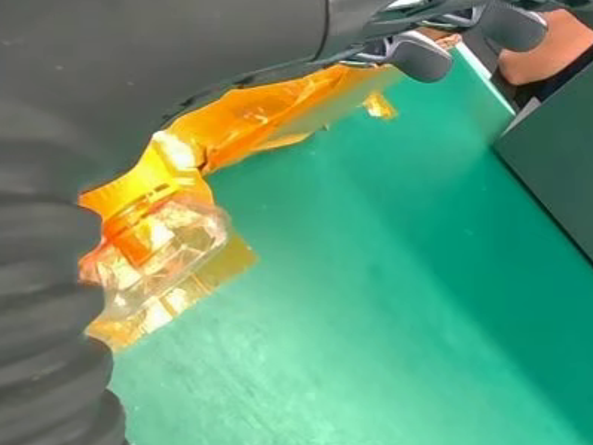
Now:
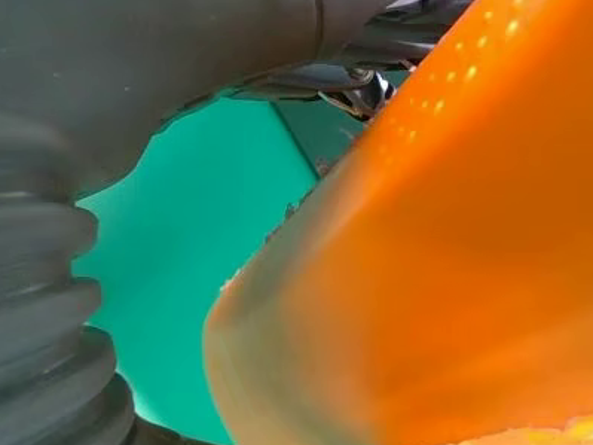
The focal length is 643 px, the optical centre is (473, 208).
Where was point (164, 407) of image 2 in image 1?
[572, 410]
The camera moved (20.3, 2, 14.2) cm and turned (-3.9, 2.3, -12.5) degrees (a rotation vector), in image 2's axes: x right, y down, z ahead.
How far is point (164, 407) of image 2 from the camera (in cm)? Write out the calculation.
Same point in image 1: (572, 410)
Lens distortion: small
Corrected for the turn = (572, 410) rotated by (3.9, -2.3, 12.5) degrees = (504, 376)
Parallax in x = 504 - 164 = 340 px
Pixels from centre = 504 - 473 = 31 px
Depth = (focal length * move right - pixels from centre * move ahead) / parallax = (643 * 20.3 - 31 * 14.2) / 340 = (13052.9 - 440.2) / 340 = 12612.7 / 340 = 37.1 cm
